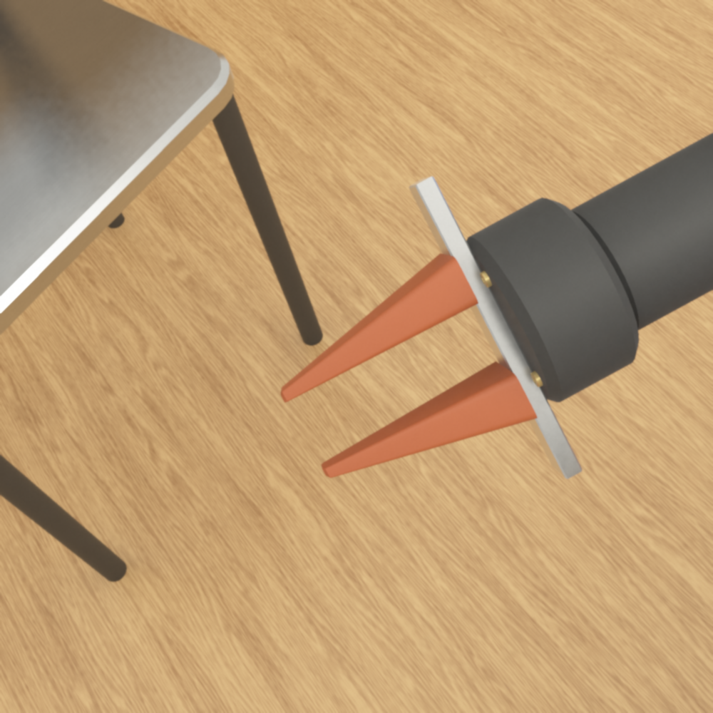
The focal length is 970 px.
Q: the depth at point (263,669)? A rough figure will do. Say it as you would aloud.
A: one thousand fifty-five millimetres
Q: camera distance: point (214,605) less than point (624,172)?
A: yep
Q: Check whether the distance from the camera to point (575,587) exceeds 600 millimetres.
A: yep
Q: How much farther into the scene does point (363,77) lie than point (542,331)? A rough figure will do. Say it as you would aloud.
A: one thousand two hundred nineteen millimetres
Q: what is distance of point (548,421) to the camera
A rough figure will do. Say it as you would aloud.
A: two hundred ninety-five millimetres
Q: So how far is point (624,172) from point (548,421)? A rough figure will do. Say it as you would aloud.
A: one thousand ninety-seven millimetres
